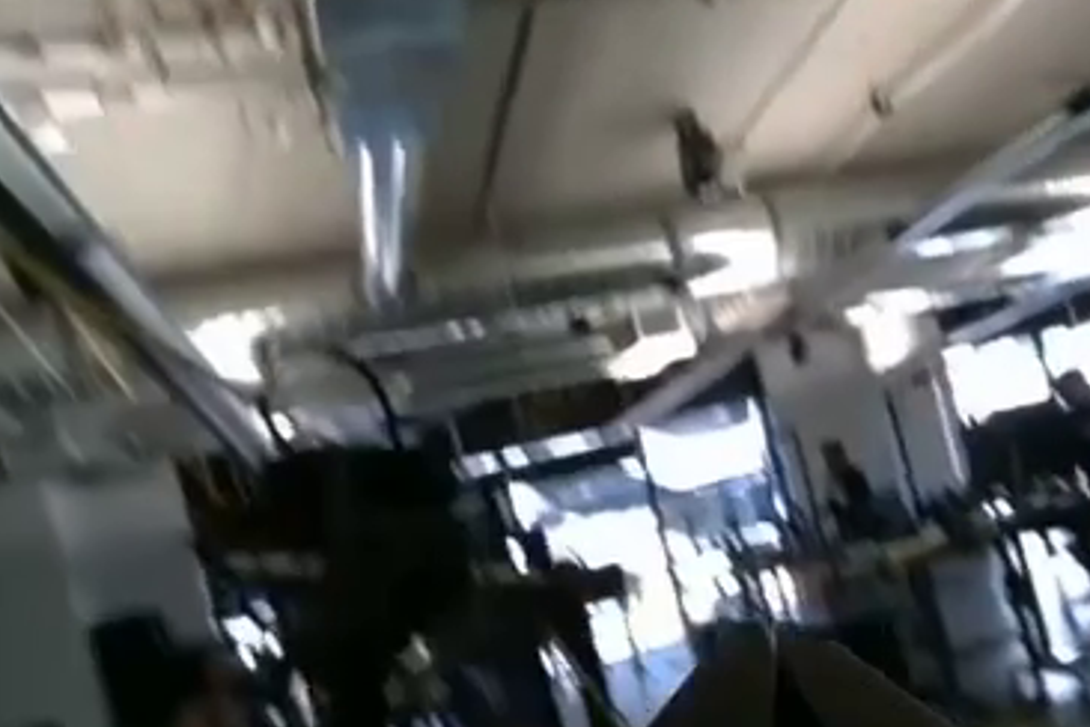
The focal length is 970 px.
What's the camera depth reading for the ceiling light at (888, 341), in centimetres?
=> 534.8 centimeters.
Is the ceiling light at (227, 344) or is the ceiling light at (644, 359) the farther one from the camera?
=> The ceiling light at (644, 359).
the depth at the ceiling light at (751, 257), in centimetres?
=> 483.9 centimeters.
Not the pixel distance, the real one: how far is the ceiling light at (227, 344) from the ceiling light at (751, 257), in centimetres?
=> 254.2 centimeters.
